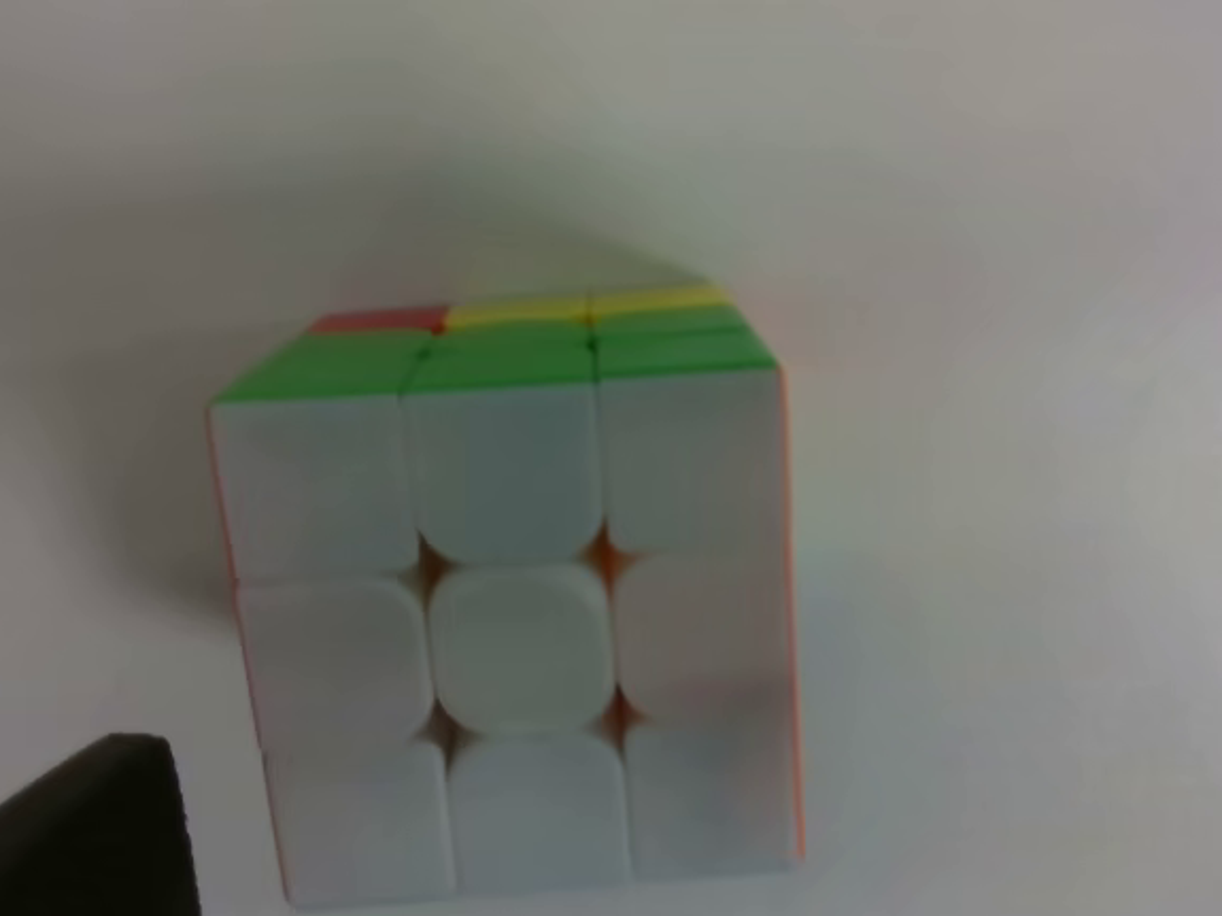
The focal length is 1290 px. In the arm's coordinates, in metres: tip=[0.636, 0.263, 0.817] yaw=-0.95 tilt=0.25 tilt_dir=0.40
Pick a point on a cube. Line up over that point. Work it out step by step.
Cube: at (513, 640)
Where the gripper would land: (702, 757)
Offset right in the picture ≈ -0.018 m
Offset up in the picture ≈ 0.014 m
Picture right, in the arm's axes = (cos(yaw), sin(yaw)) = (cos(-0.95), sin(-0.95)) = (0.582, -0.813)
Picture up, in the arm's axes = (-sin(yaw), cos(yaw)) = (0.813, 0.582)
Move = offset right × picture right + offset up × picture up = -0.018 × (0.582, -0.813) + 0.014 × (0.813, 0.582) = (0.001, 0.023) m
Target = tip + move = (0.636, 0.263) + (0.001, 0.023) = (0.637, 0.286) m
Distance to move = √(0.001² + 0.023²) = 0.023 m
Already lined up (within 0.02 m)? 0.023 ≥ 0.02, so no
